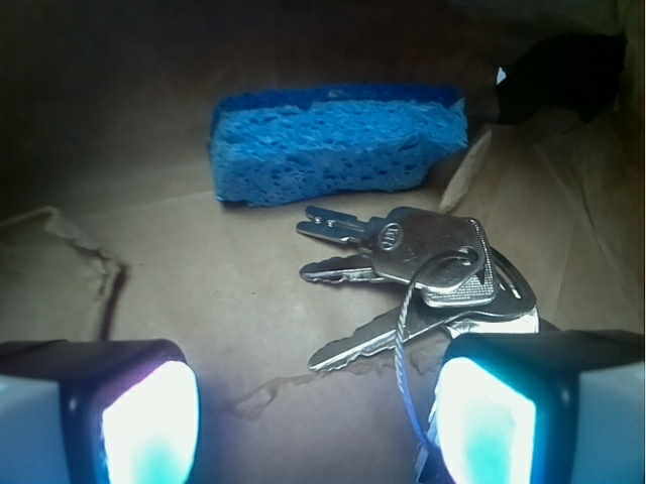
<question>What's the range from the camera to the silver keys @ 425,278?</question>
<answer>8.4 cm</answer>
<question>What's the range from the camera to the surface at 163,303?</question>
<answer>8.8 cm</answer>
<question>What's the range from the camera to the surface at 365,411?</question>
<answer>8.0 cm</answer>
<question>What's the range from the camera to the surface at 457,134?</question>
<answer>8.9 cm</answer>
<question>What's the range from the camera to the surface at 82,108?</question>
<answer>9.0 cm</answer>
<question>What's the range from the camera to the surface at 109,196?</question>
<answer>9.8 cm</answer>
